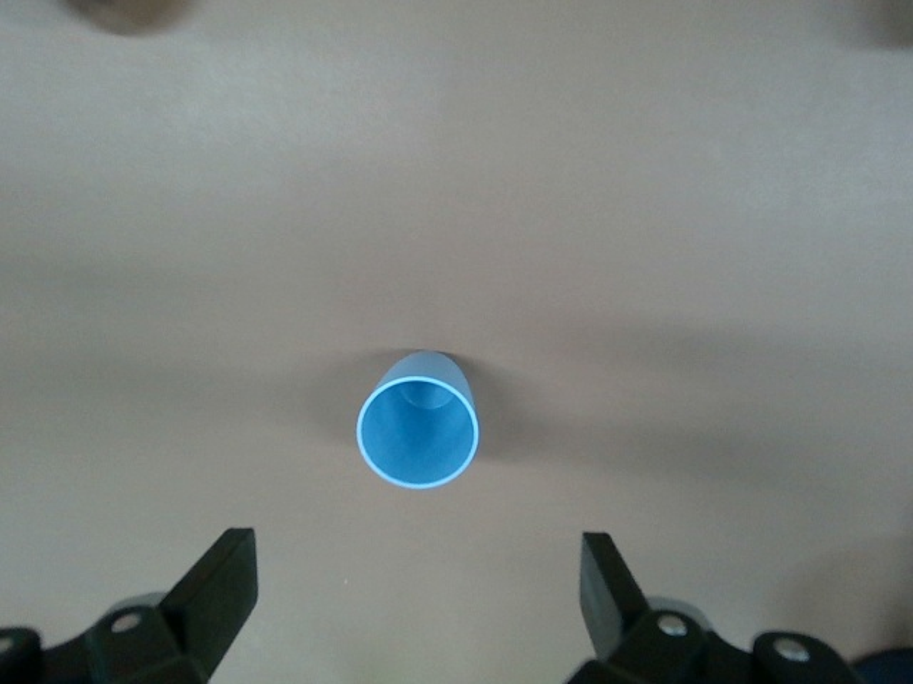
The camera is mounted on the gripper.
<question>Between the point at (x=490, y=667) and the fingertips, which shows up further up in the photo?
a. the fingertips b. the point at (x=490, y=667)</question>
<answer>a. the fingertips</answer>
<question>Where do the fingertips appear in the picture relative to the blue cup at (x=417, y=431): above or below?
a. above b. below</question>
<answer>b. below</answer>
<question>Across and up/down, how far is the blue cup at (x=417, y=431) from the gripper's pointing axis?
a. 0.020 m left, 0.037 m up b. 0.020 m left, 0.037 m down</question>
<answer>b. 0.020 m left, 0.037 m down</answer>
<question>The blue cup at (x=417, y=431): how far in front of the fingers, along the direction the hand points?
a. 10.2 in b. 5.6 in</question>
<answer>a. 10.2 in</answer>
